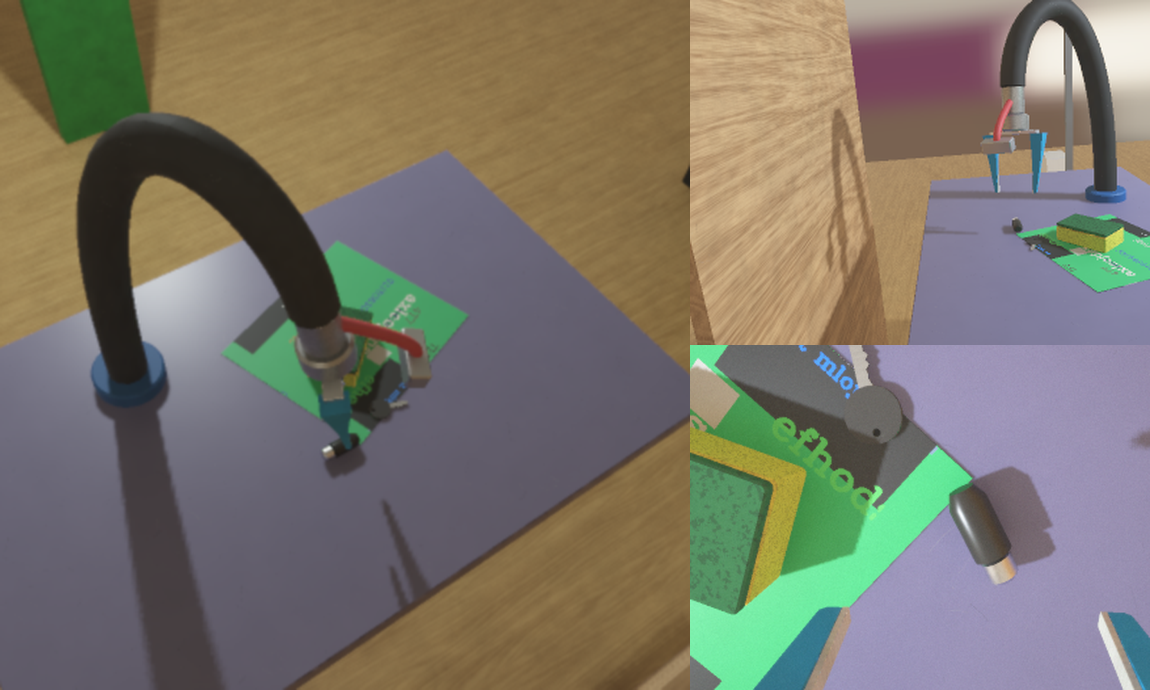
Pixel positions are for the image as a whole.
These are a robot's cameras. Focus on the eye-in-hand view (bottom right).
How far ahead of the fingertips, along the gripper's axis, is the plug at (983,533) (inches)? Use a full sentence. Along where the gripper points, the separation between its tips and the plug at (983,533) is 2.3 inches.
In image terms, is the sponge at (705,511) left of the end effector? yep
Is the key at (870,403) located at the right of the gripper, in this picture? nope
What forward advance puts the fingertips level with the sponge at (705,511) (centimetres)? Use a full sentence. The fingertips would come level with the sponge at (705,511) after a forward move of 5.1 centimetres.
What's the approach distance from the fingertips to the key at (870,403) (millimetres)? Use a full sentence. Moving straight along its axis, the tool tip reaches the level of the key at (870,403) after 87 millimetres.
